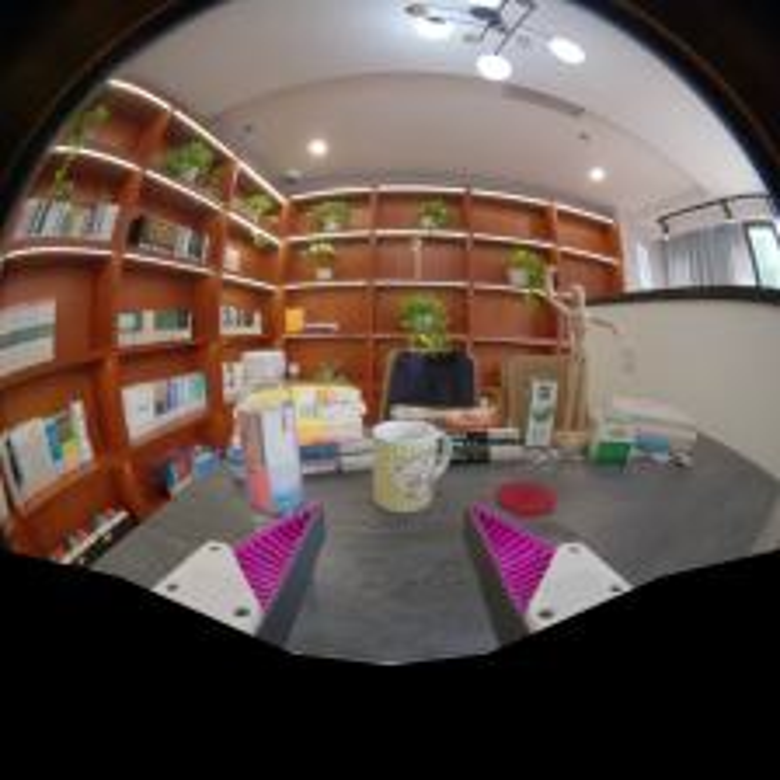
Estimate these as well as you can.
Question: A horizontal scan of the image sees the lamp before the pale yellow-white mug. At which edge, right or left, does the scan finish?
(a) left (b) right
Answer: a

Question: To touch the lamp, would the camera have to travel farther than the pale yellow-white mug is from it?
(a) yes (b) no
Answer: a

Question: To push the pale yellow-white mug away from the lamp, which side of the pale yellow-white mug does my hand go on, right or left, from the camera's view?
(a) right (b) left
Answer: a

